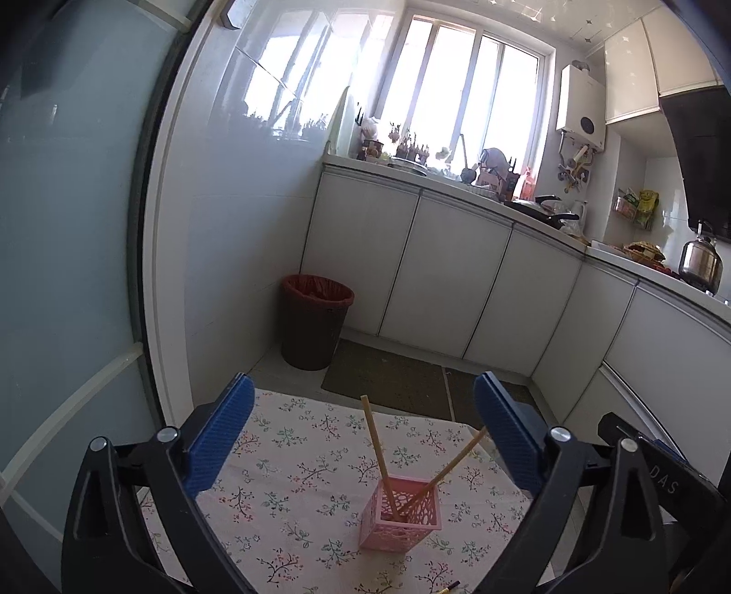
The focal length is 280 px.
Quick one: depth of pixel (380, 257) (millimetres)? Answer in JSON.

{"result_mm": 1124}

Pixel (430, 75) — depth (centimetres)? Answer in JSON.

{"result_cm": 137.9}

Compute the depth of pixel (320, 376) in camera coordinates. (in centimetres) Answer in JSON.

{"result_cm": 101.6}

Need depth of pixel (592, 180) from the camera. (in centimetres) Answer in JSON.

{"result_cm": 124.9}

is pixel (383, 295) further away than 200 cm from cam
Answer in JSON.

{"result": false}

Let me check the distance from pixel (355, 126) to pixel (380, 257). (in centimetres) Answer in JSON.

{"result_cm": 75.0}

